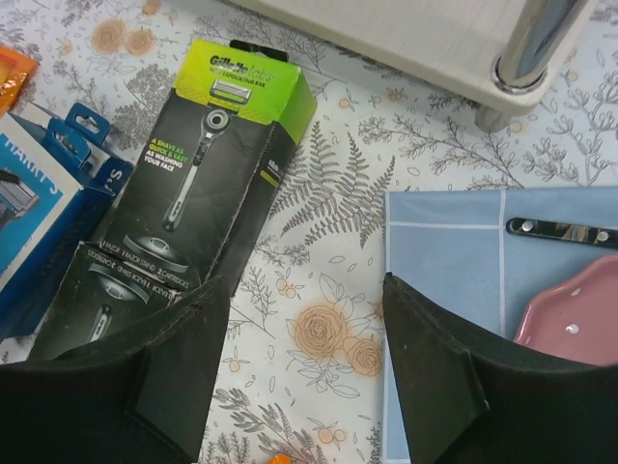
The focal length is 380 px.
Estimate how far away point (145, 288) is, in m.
0.277
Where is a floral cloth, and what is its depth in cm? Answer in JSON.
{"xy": [299, 393], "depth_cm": 29.4}
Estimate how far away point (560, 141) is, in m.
0.277
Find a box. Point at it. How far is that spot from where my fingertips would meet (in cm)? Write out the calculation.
Where the fingertips would meet: at (305, 285), depth ≈ 14.9 cm
Box: at (191, 212), depth ≈ 27.8 cm
Ahead = object depth - fingertip depth = 27.8 - 14.9 = 12.9 cm
Right of the fingertips ≈ -8.5 cm
Down from the fingertips ≈ -3.7 cm
Straight-line distance = √(ahead² + right² + down²) = √(12.9² + (-8.5)² + (-3.7)²) = 15.9 cm
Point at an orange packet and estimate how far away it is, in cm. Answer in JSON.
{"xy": [17, 67], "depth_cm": 40.2}
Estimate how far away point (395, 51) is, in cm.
24.8
